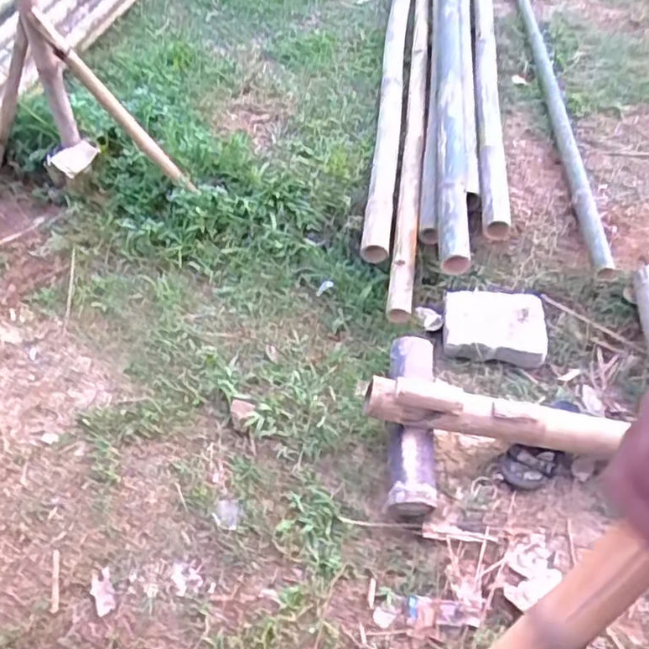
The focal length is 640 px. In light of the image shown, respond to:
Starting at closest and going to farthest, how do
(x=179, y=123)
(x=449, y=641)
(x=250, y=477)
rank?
(x=449, y=641) < (x=250, y=477) < (x=179, y=123)

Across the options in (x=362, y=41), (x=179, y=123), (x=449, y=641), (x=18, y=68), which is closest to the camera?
(x=449, y=641)

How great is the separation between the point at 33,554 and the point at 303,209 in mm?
1121

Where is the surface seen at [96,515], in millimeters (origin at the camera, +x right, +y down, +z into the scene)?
(-486, 406, 1348)

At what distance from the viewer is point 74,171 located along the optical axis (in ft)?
6.091

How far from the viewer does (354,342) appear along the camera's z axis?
5.407ft

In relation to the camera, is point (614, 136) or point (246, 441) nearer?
point (246, 441)

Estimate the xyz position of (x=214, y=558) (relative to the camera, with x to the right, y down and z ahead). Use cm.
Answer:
(-22.6, 48.0, 129.8)

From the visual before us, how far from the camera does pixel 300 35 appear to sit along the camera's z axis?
245.0 centimetres

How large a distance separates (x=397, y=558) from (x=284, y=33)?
200.4 cm

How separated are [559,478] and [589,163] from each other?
2.978 feet

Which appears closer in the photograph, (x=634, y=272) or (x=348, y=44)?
(x=634, y=272)

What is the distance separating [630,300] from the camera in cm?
159.8

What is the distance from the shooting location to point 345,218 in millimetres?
1826

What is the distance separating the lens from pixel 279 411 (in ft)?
4.935

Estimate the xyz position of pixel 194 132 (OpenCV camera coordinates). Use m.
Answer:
(-0.397, -0.586, 1.953)

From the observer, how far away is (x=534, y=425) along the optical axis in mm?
1359

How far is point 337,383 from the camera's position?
1563 millimetres

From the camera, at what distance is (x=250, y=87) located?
220.8 centimetres

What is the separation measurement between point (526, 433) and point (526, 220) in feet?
2.147

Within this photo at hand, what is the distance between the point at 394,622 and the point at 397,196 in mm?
1098

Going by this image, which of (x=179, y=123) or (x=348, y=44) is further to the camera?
(x=348, y=44)

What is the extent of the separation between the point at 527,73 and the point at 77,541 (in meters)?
1.858
